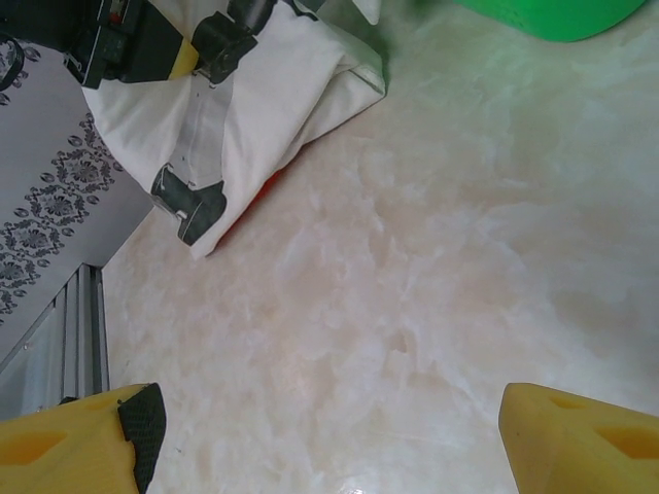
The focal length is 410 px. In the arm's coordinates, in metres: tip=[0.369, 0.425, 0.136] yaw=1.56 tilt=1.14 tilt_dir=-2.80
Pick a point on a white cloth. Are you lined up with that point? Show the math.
White cloth: at (310, 76)
Spot straight below the gripper: (495, 452)
Gap right in the image ≈ -0.065 m
Gap up in the image ≈ 0.257 m
Image right, in the arm's axes = (cos(yaw), sin(yaw)) = (cos(1.56), sin(1.56)) = (0.011, 1.000)
Image up, in the arm's axes = (-sin(yaw), cos(yaw)) = (-1.000, 0.011)
Move = gap right · image right + gap up · image up = -0.065 · (0.011, 1.000) + 0.257 · (-1.000, 0.011) = (-0.258, -0.062) m
New position = tip + move = (0.369, 0.425) + (-0.258, -0.062) = (0.111, 0.363) m
Length of the move = √((-0.258)² + (-0.062)²) = 0.265 m
Lined up (within 0.02 m)? 0.265 ≥ 0.02, so no
